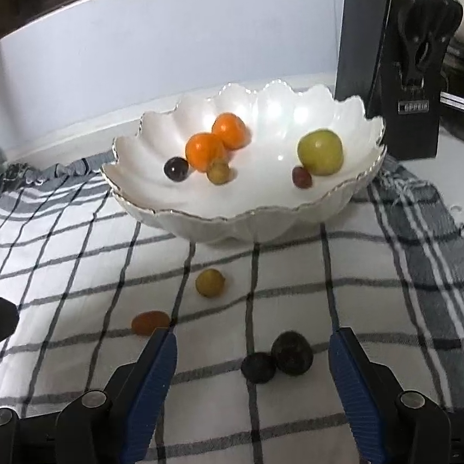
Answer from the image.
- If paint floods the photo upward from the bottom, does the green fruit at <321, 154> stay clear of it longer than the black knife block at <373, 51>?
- No.
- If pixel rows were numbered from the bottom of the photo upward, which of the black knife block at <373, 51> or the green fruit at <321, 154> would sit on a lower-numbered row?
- The green fruit.
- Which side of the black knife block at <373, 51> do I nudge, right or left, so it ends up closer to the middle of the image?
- Right.
